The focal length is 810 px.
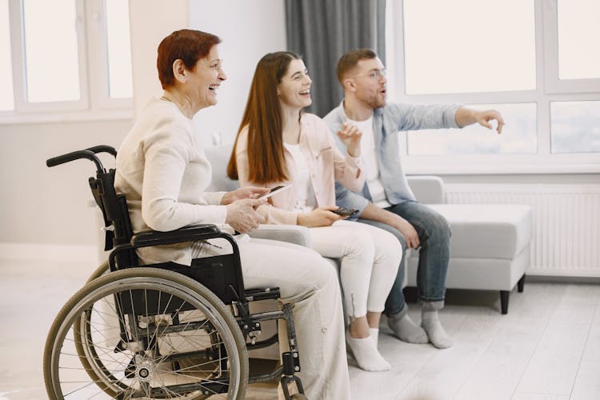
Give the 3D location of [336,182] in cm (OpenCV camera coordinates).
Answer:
(15, -7, 323)

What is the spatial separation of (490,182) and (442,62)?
0.77m

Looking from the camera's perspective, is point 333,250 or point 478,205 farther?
point 478,205

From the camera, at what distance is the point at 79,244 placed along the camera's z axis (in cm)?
559

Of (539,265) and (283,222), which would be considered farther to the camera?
(539,265)

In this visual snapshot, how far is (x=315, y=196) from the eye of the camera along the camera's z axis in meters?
3.04

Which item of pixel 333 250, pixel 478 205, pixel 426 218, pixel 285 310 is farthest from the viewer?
pixel 478 205

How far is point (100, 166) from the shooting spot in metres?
2.05

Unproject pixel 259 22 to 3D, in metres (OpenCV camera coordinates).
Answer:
(-0.21, -0.91, 4.12)

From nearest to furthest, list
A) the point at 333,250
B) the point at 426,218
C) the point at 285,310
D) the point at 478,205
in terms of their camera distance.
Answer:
the point at 285,310 < the point at 333,250 < the point at 426,218 < the point at 478,205

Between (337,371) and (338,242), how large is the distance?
652 millimetres

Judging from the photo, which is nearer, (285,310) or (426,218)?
(285,310)

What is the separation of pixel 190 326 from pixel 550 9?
10.4ft

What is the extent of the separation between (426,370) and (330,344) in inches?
28.2

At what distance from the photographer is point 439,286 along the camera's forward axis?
3291 mm

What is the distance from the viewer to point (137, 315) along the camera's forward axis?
2.08 metres

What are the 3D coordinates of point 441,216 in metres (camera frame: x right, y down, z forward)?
(0.59, 0.07, 3.37)

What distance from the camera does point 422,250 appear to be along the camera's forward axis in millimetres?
3350

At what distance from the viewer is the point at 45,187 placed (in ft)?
18.6

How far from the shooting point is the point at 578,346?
3.08 m

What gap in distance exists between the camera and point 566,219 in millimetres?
4219

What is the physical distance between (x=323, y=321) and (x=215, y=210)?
0.46 metres

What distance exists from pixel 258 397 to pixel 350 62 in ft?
4.93
